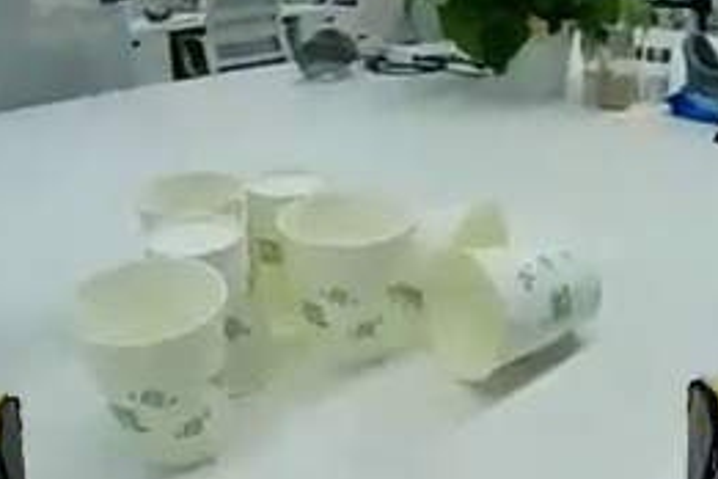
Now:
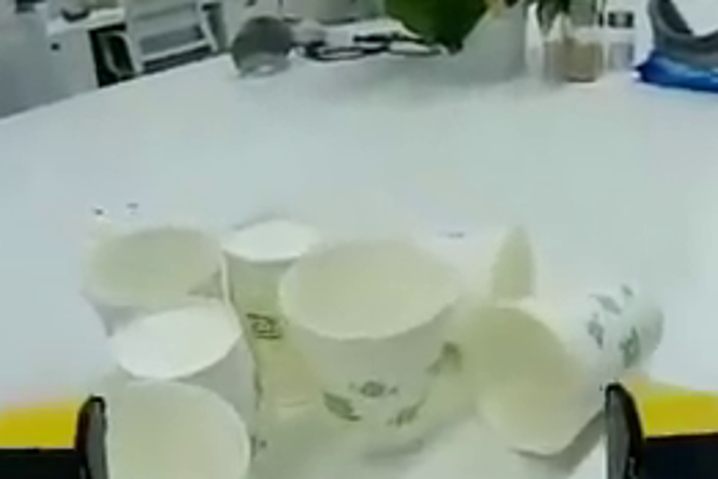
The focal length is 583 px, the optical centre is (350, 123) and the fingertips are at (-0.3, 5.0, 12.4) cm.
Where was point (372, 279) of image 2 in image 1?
[353, 212]
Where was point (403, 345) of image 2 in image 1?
[365, 259]
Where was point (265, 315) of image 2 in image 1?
[270, 239]
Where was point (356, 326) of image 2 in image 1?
[329, 235]
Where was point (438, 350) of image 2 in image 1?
[399, 279]
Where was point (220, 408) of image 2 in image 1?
[209, 272]
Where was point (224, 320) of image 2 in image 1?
[234, 227]
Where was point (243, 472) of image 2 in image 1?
[216, 313]
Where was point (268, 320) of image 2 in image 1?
[272, 245]
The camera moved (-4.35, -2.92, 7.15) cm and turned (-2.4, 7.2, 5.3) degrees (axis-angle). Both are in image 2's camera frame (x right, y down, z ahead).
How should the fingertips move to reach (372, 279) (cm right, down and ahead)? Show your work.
Match in image 1: (353, 212)
Lens distortion: small
With the camera's turn undone = (353, 212) rotated by (2.4, -7.2, -5.3) degrees = (287, 190)
Shift in y = 190 - 279 = -89 px
Pixels from centre = 190 - 123 = 67 px
Depth = (focal length × move down - pixels from centre × move ahead) / shift = (583 × (-2.92) - 67 × 7.15) / (-89) = (-1702.36 - 479.05) / (-89) = -2181.41 / (-89) = 24.5 cm
Right of the camera = (x - centre x) × depth / focal length = (372 - 350) × 24.5 / 583 = 0.9 cm
Down from the camera = (y - centre y) × depth / focal length = (279 - 123) × 24.5 / 583 = 6.6 cm
From the fingertips = (right, down, depth) - fingertips = (0.9, 6.6, 24.5) - (-0.3, 5.0, 12.4) = (1.2, 1.6, 12.1) cm
Between the fingers? no
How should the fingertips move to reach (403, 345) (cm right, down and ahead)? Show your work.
Match in image 1: (365, 259)
Lens distortion: too large to triangulate
Estimated depth ≈ 20.8 cm
Right of the camera ≈ 2.0 cm
Down from the camera ≈ 8.4 cm
From the fingertips = (right, down, depth) - fingertips = (2.0, 8.4, 20.8) - (-0.3, 5.0, 12.4) = (2.3, 3.4, 8.4) cm
Between the fingers? no
